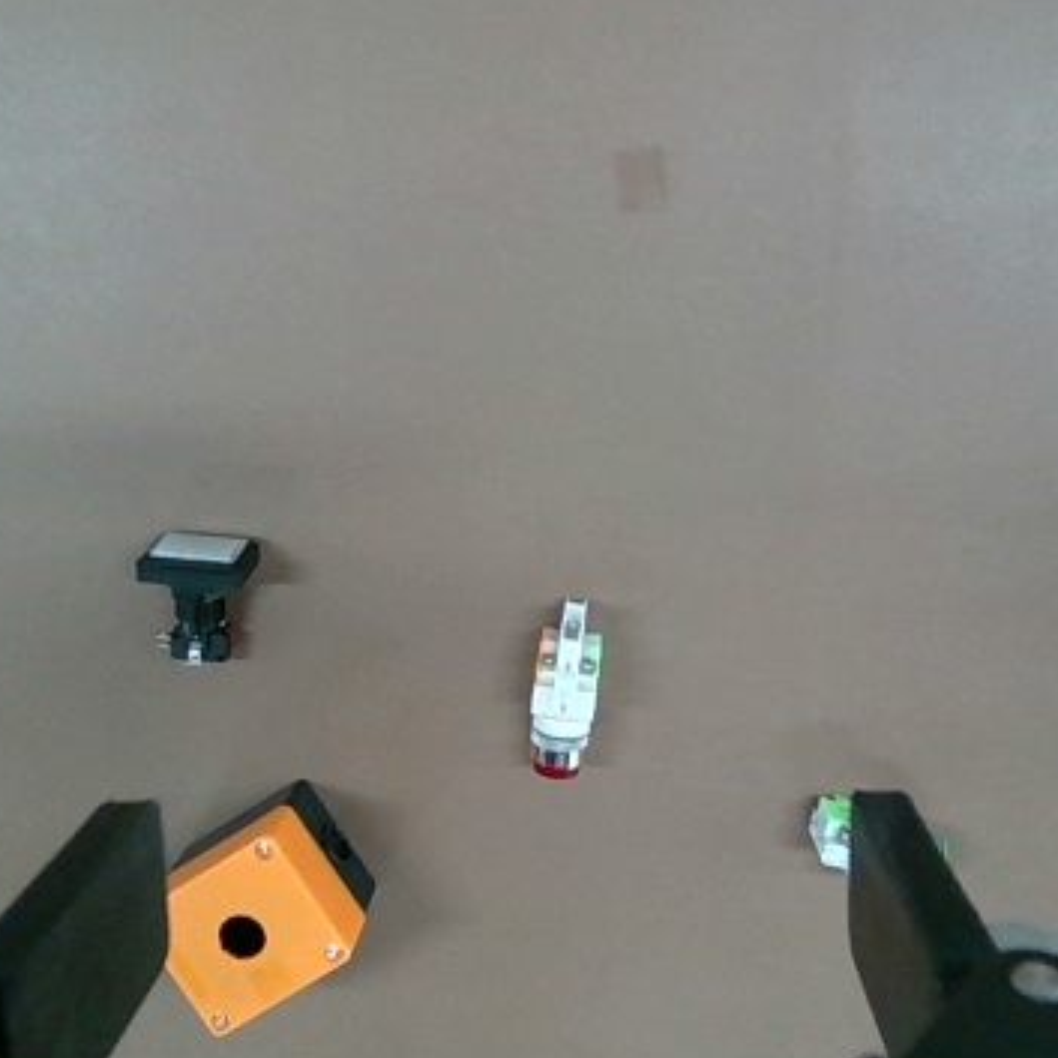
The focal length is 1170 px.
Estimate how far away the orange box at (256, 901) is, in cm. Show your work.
Physical span ~ 8.1 cm
Endpoints: (215, 834), (308, 985)
Span in the image = sqrt((308 - 215)**2 + (985 - 834)**2) = 177 px
Distance from the camera = focal length * physical span / span in the image = 1170 * 8.1 / 177 = 53.5 cm
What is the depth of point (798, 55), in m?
0.549
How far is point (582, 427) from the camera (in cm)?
56.9
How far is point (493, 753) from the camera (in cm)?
58.8
